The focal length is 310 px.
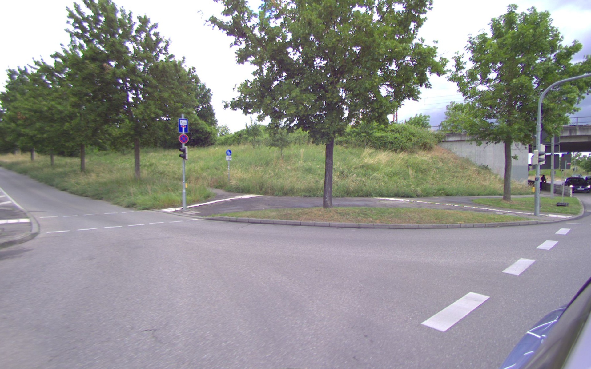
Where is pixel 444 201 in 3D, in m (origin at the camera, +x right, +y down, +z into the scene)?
(8.53, 1.09, 17.06)

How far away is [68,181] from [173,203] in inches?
616

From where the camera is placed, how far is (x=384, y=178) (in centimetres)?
2177

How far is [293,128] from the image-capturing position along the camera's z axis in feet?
35.8

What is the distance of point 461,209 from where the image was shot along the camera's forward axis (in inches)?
517

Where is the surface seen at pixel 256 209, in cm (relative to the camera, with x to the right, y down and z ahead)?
(-149, 119, 1312)

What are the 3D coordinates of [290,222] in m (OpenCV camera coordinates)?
(-0.05, 1.44, 10.90)

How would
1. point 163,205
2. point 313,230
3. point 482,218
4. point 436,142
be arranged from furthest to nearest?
point 436,142 > point 163,205 > point 482,218 > point 313,230

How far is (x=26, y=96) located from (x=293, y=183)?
27100 millimetres

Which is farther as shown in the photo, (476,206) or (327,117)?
(476,206)

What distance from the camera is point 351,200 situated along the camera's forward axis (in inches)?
662

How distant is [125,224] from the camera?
10535 millimetres

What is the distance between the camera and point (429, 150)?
31.9 metres

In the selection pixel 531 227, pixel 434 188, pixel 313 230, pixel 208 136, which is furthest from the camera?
pixel 208 136

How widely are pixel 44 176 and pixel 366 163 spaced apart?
2895 cm

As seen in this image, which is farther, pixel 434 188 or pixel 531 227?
pixel 434 188

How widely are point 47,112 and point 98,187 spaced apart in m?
11.6

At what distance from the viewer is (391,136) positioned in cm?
3233

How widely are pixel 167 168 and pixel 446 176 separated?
81.4 feet

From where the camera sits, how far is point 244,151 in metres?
33.9

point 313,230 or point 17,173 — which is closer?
point 313,230

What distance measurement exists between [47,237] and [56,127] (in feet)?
74.1

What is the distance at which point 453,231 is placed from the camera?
9.52 m
